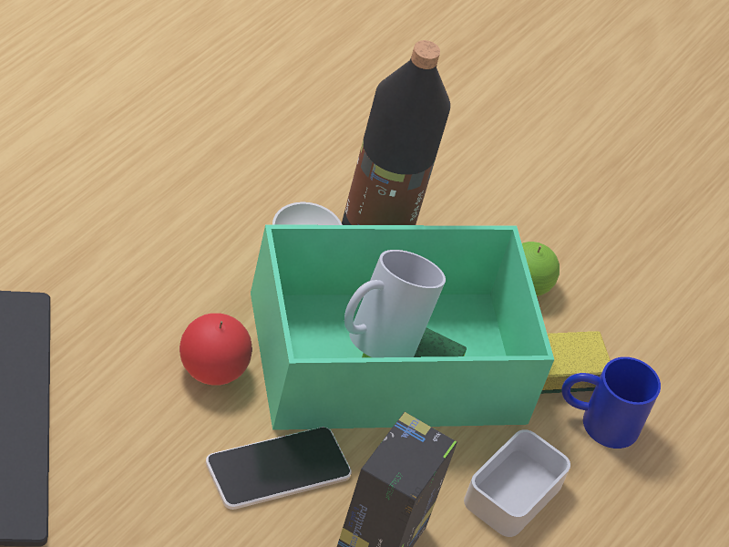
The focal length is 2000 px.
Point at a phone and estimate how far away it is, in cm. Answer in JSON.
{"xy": [277, 468], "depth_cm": 219.1}
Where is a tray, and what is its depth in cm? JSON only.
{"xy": [517, 482], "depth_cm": 224.6}
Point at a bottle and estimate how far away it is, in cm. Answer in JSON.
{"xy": [400, 143], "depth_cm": 228.1}
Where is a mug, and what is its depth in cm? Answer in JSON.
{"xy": [617, 400], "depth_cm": 225.0}
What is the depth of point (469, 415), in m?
2.275
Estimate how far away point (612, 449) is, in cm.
230.6
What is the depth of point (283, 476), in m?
2.186
